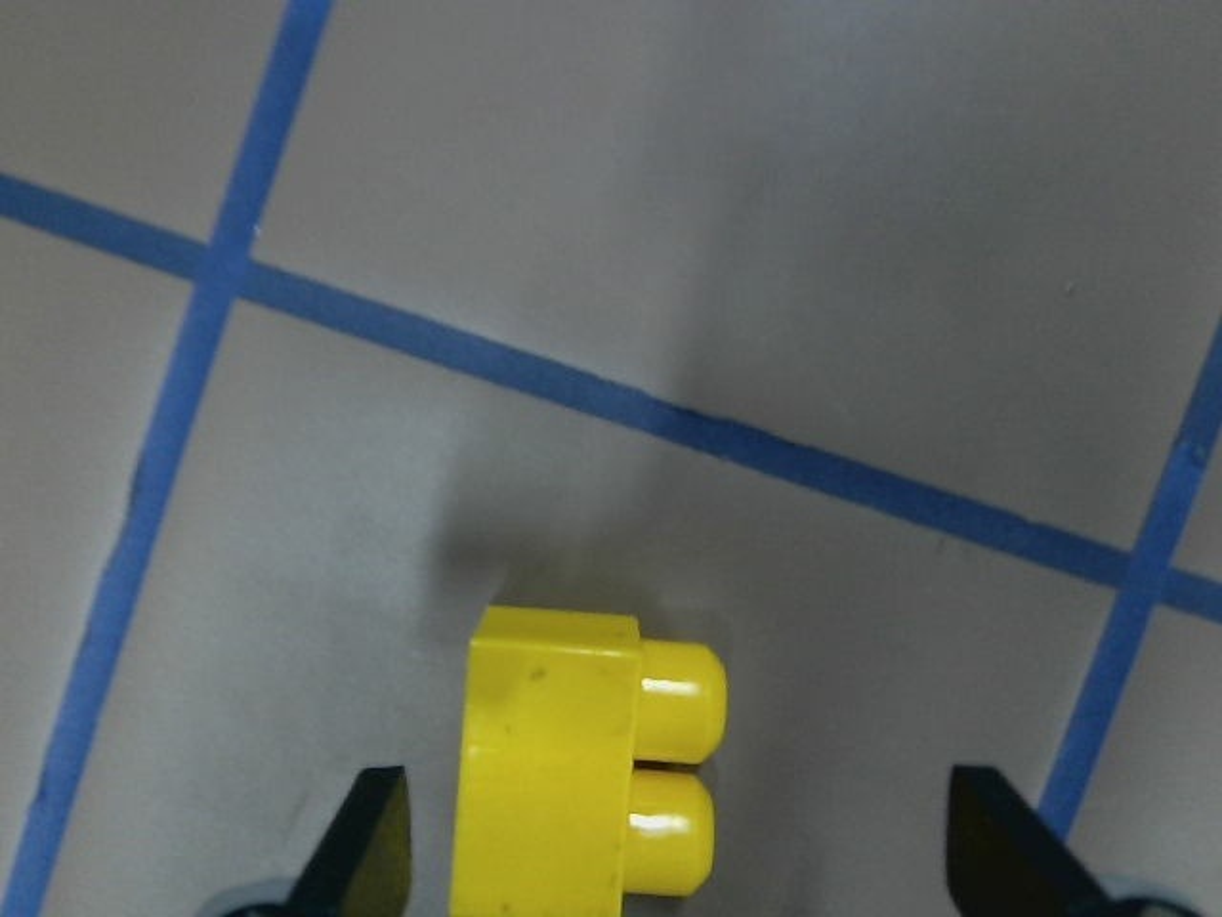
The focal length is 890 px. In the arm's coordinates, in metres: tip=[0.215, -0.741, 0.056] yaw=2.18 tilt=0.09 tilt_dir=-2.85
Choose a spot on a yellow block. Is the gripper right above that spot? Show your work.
Yellow block: at (575, 698)
Spot straight below the gripper: (669, 717)
Offset right in the image: about -0.021 m
Offset up in the image: about 0.006 m
Image right, in the arm's axes = (cos(yaw), sin(yaw)) = (cos(2.18), sin(2.18)) = (-0.572, 0.820)
Image up, in the arm's axes = (-sin(yaw), cos(yaw)) = (-0.820, -0.572)
Move = offset right * image right + offset up * image up = -0.021 * (-0.572, 0.820) + 0.006 * (-0.820, -0.572) = (0.007, -0.021) m
Target = tip + move = (0.215, -0.741) + (0.007, -0.021) = (0.222, -0.762) m
Length of the move = sqrt(0.007^2 + (-0.021)^2) = 0.022 m
Lined up (within 0.02 m)? 0.022 >= 0.02, so no
